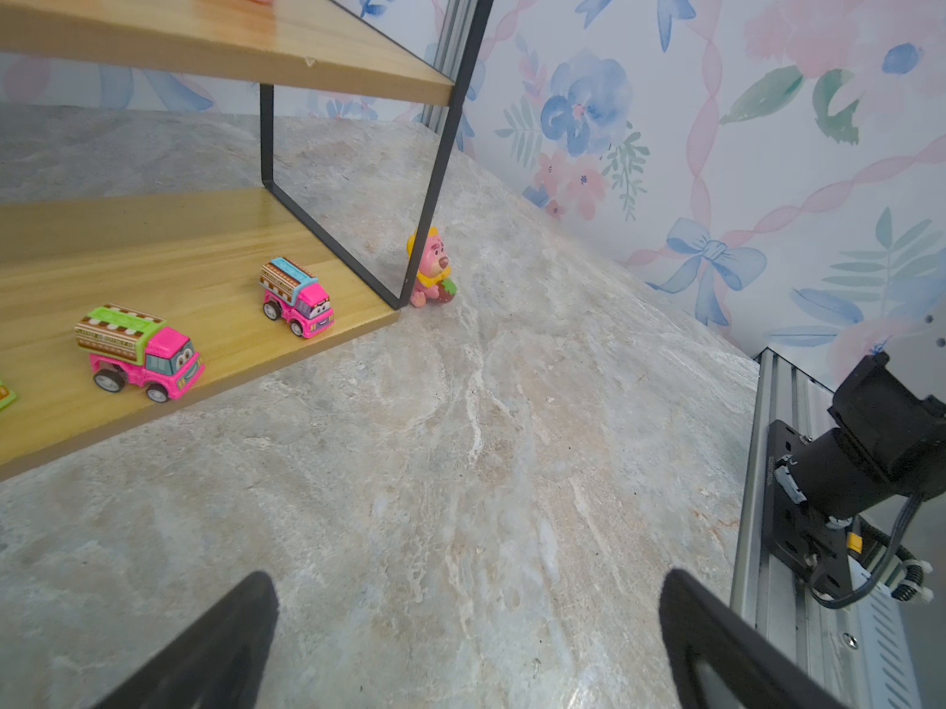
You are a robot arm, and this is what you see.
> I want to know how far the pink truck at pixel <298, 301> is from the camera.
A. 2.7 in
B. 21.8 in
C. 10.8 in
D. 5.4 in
C
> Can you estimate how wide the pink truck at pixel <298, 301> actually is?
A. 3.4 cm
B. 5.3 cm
A
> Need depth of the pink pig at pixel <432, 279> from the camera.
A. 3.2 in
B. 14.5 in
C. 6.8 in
B
